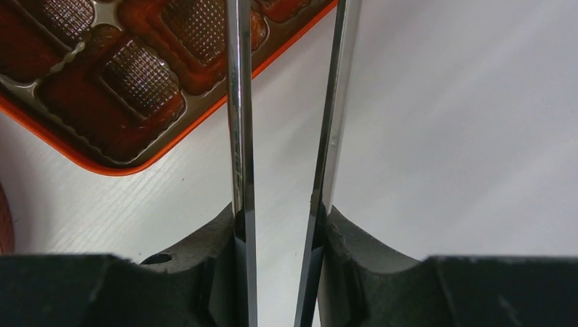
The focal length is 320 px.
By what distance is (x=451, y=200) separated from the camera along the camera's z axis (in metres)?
0.24

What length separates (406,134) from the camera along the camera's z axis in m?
0.21

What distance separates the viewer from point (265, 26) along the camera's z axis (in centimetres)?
11.9

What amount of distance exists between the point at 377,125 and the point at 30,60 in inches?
7.08

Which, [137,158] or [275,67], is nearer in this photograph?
[137,158]

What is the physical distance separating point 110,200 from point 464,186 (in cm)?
24.8

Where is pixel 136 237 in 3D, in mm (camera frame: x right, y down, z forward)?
(-101, 49, 204)

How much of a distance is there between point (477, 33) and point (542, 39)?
4.7 centimetres

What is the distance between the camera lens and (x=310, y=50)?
0.570ft

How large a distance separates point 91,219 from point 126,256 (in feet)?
0.11

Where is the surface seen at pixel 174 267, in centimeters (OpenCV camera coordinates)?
(-2.3, 2.1, 6.3)

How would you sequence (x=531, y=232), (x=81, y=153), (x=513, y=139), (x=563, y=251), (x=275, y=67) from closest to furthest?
(x=81, y=153)
(x=275, y=67)
(x=513, y=139)
(x=531, y=232)
(x=563, y=251)

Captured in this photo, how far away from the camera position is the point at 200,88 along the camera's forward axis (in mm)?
129

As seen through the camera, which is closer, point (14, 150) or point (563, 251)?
point (14, 150)

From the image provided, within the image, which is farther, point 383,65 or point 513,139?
point 513,139

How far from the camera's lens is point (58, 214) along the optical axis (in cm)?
18.7

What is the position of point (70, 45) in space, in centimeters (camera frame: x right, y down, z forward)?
(-10.5, -5.7, 14.7)

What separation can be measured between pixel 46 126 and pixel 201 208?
105mm

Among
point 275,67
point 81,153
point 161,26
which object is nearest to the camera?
point 81,153

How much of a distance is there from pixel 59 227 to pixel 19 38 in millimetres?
115

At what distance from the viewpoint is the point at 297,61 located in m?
0.17

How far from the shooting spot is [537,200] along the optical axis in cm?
26.2

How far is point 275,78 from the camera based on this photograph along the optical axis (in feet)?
0.58
